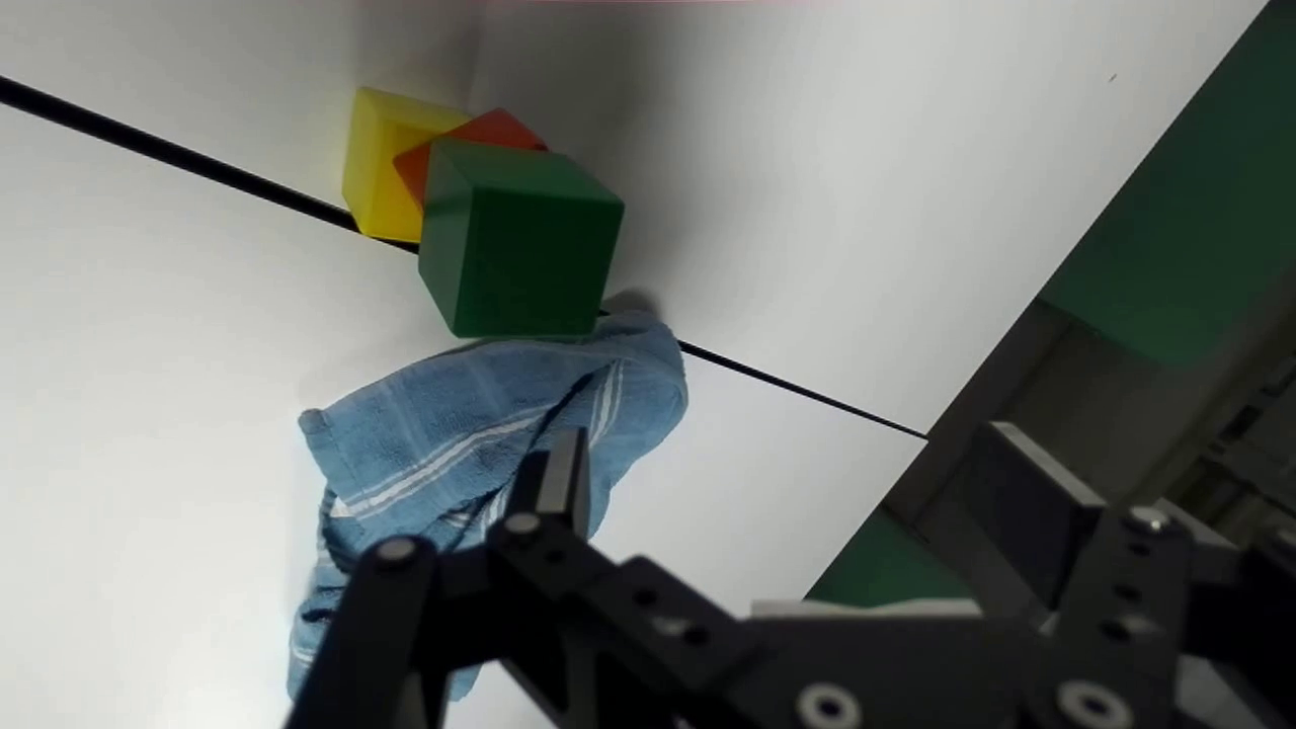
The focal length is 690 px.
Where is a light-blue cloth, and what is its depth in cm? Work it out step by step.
Pixel: (420, 441)
Opposite edges: (318, 544), (677, 346)
Size in the image = √((677 - 318)² + (544 - 346)²) = 410 px
Real size ≈ 23.3 cm
Depth = focal length × real size / size in the image = 690 × 23.3 / 410 = 39.2 cm
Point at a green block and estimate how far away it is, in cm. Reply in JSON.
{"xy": [519, 214], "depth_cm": 20.6}
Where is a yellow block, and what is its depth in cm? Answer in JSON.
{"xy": [398, 123], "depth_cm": 27.1}
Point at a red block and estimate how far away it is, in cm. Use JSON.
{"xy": [497, 130], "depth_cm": 26.6}
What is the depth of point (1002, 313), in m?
0.656
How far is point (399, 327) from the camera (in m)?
0.374
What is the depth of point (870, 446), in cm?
67.0
